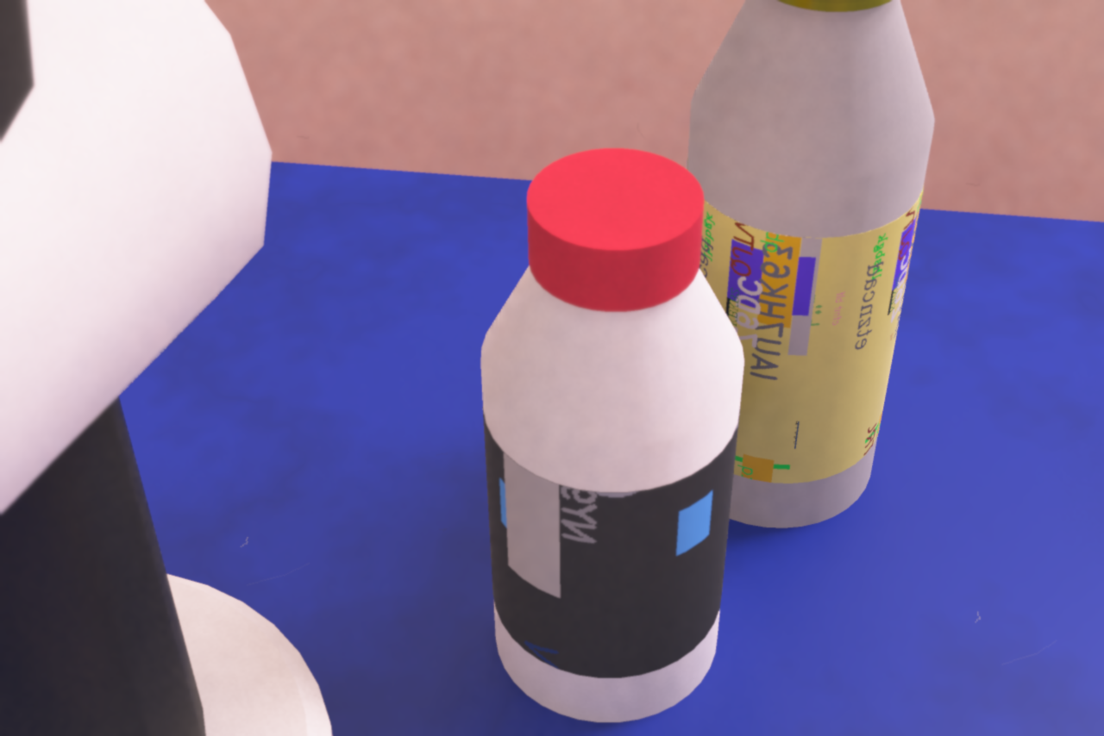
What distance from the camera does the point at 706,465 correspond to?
27.5cm

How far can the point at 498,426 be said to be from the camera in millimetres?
275

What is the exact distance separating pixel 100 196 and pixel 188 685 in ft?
0.346

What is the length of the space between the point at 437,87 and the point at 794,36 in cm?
40.4

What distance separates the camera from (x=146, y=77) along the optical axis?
0.608ft

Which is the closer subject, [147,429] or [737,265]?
[737,265]

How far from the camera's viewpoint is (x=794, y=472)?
34.3cm

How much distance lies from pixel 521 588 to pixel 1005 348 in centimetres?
17.1

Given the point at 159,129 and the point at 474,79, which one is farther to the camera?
the point at 474,79

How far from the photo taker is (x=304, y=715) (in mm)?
275

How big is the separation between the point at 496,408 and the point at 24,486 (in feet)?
0.345

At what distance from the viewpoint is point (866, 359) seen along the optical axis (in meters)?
0.327

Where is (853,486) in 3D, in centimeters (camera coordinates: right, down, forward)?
(7.1, 2.8, 35.6)

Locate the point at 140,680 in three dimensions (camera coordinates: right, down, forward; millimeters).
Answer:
(-63, 48, 231)

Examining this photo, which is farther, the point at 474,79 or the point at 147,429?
the point at 474,79

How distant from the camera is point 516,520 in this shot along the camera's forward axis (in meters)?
0.286

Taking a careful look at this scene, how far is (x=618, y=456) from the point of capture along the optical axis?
264 mm
